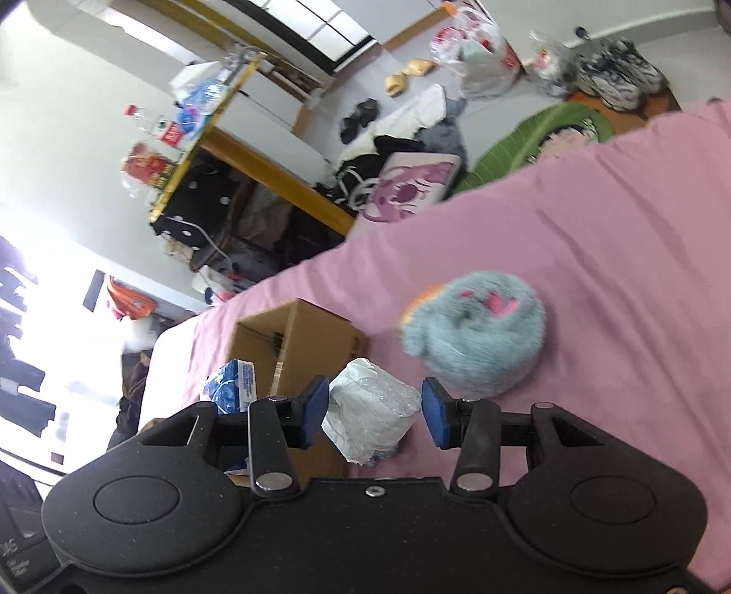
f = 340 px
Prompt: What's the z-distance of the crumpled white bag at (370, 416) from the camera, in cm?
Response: approx. 13.2 centimeters

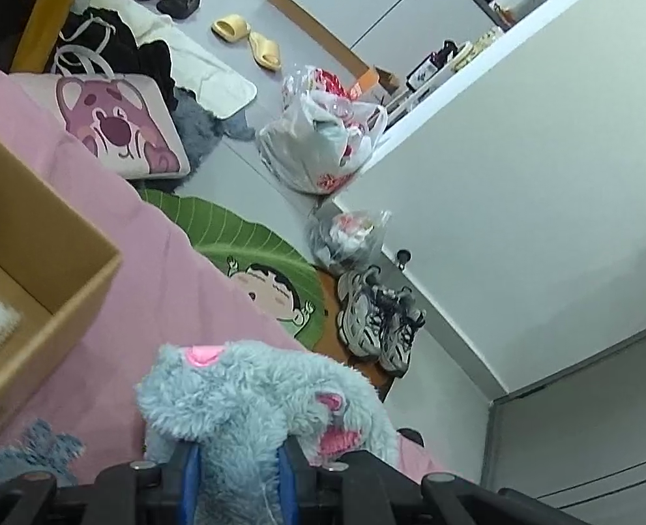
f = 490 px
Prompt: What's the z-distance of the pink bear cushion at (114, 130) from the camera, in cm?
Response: approx. 89.4 centimeters

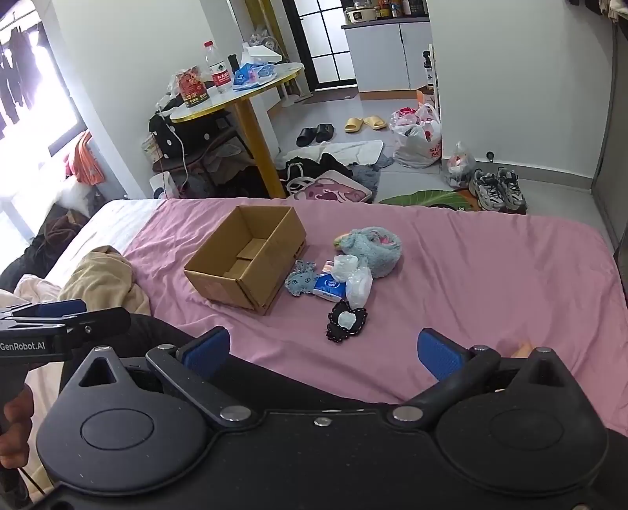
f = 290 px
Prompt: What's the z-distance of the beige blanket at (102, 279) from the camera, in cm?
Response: approx. 51.7 centimeters

